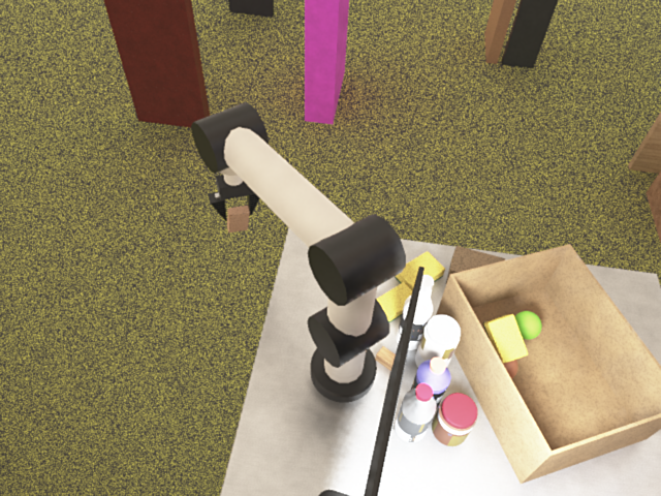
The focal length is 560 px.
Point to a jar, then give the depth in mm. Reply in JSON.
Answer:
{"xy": [454, 420], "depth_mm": 1057}

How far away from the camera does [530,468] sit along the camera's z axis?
103.9 cm

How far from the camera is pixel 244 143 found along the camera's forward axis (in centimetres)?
106.4

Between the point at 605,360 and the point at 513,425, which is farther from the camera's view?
the point at 605,360

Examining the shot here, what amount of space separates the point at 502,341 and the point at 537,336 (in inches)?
7.77

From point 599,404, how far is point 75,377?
1784 millimetres

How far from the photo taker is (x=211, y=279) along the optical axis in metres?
2.394

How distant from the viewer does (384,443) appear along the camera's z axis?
622 millimetres

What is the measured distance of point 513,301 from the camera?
4.453 feet

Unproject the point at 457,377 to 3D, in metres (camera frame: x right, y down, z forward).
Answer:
(0.279, 0.286, 1.229)

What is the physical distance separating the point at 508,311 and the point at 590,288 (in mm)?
196

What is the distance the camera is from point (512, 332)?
3.780ft

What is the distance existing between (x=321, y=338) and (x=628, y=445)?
2.235ft

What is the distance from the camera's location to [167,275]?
7.872ft

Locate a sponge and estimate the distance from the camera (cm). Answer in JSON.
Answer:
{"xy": [412, 268], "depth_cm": 137.1}

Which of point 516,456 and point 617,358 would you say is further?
point 617,358

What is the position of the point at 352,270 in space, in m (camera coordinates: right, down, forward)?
(0.034, 0.034, 0.843)

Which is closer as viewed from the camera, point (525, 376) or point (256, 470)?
point (256, 470)

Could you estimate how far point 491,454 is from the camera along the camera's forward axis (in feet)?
3.697
